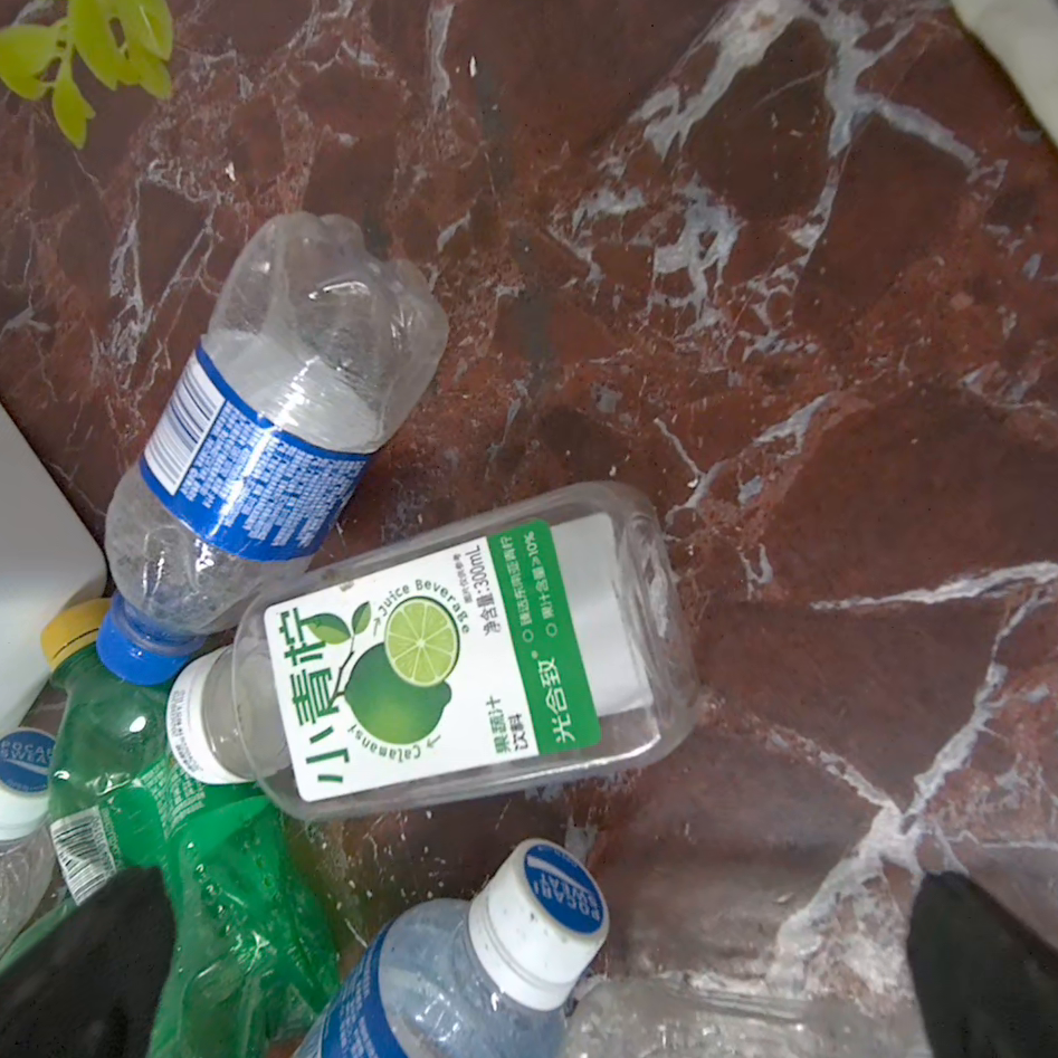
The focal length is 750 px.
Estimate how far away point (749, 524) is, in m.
0.20
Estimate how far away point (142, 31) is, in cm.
17.1
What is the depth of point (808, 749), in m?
0.20
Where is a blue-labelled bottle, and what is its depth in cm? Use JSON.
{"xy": [314, 363], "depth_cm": 19.8}
